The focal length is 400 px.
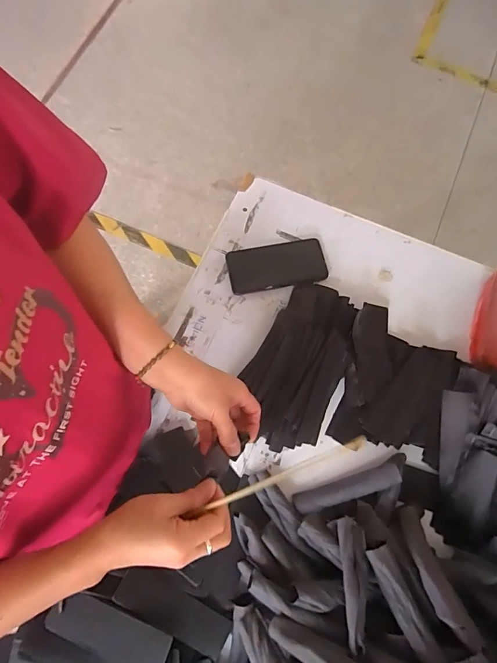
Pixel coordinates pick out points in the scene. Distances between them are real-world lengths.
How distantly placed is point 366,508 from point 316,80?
6.433 feet

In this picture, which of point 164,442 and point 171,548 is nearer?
point 171,548

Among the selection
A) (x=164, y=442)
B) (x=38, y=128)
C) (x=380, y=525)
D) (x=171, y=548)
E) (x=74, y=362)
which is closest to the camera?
(x=38, y=128)

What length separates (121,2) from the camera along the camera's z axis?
1938 millimetres

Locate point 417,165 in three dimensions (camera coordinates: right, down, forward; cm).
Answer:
(74.4, -72.9, 174.7)

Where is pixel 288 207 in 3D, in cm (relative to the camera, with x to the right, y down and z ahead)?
(7.2, -22.5, 72.2)

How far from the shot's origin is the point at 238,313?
0.67 meters

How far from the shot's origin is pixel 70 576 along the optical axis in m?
0.36

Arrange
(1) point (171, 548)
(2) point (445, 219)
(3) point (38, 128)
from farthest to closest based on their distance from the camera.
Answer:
(2) point (445, 219), (1) point (171, 548), (3) point (38, 128)

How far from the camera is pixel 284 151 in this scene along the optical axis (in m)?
1.76

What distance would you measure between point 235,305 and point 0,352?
442 mm

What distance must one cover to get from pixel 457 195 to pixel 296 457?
1.55 meters

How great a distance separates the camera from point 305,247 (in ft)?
2.28

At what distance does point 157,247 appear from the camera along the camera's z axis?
61.88 inches

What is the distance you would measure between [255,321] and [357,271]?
0.20 metres

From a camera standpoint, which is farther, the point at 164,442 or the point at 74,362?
the point at 164,442

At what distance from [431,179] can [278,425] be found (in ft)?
5.20

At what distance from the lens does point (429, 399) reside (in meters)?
0.60

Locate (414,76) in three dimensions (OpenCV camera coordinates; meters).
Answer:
(0.760, -1.171, 1.822)

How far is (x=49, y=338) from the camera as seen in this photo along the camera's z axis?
296 millimetres

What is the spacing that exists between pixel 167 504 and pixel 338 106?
6.455 ft

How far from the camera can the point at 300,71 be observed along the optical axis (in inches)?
74.25

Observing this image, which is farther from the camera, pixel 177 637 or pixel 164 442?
pixel 164 442
